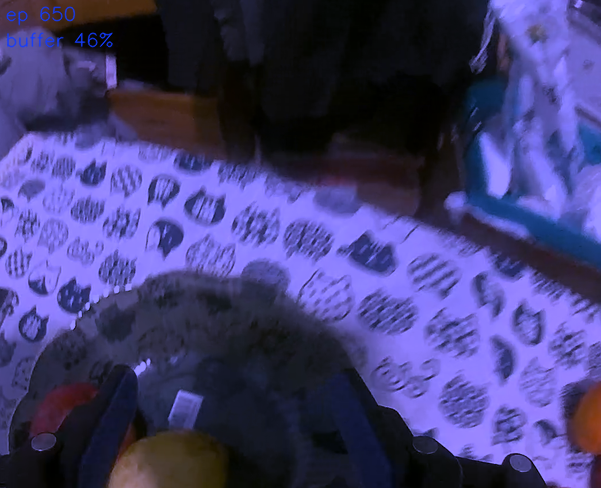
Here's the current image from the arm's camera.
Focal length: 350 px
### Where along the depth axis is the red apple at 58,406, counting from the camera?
163 mm

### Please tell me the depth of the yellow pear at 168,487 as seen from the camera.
143 mm

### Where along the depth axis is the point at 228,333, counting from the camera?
263 mm

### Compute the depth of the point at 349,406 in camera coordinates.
90 mm

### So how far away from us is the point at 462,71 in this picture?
422 mm

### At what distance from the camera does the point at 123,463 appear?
150 mm

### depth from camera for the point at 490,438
198 mm

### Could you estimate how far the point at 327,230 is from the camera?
293 mm

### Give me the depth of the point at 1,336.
246 mm

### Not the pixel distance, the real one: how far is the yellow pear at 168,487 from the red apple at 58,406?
88 mm

